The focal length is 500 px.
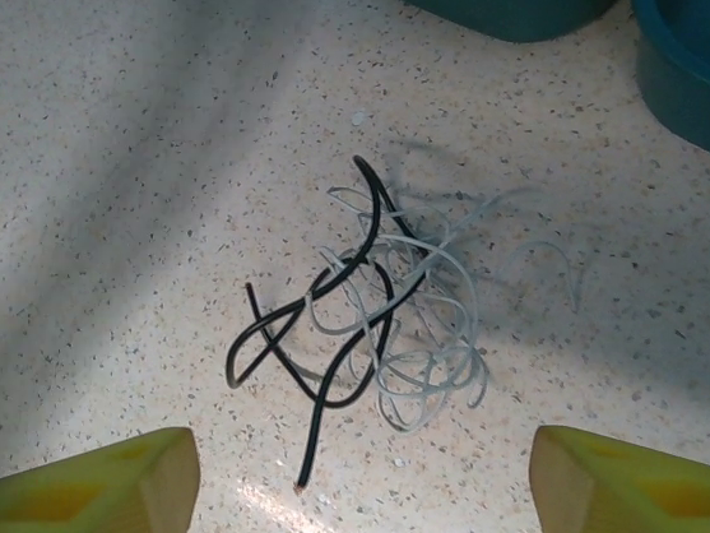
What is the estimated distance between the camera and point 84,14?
365 mm

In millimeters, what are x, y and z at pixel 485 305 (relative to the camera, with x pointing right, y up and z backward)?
(59, -18, -226)

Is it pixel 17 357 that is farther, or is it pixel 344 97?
pixel 17 357

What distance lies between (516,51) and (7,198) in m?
0.35

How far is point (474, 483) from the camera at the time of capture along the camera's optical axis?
21.1 centimetres

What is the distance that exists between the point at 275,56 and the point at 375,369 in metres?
0.19

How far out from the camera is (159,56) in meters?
0.33

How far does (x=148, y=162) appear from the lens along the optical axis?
0.31m

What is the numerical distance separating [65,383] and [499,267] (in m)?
0.26

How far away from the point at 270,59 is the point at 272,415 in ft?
0.67

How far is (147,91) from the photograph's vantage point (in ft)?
1.07

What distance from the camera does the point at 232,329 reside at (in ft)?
0.88

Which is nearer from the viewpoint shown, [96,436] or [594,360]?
[594,360]

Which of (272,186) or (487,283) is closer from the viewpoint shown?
(487,283)

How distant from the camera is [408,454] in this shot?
223 millimetres

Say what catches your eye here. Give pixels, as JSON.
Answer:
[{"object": "black cable", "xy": [315, 435]}]

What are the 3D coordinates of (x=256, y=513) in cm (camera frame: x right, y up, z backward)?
(-4.8, -12.0, -24.1)

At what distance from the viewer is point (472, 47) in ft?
0.83
